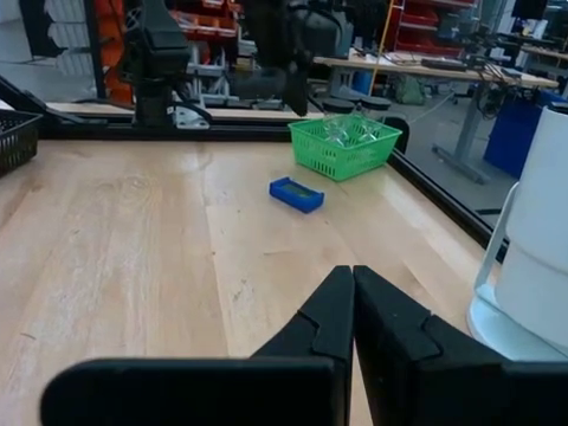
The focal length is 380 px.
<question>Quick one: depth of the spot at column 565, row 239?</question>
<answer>22.3 centimeters, roughly.</answer>
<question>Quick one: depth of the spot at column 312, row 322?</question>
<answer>7.1 centimeters, roughly.</answer>
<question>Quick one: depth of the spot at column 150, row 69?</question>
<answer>55.5 centimeters, roughly.</answer>
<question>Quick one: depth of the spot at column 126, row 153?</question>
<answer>56.5 centimeters, roughly.</answer>
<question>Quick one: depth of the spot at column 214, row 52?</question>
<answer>212.3 centimeters, roughly.</answer>
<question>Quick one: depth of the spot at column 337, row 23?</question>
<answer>44.0 centimeters, roughly.</answer>
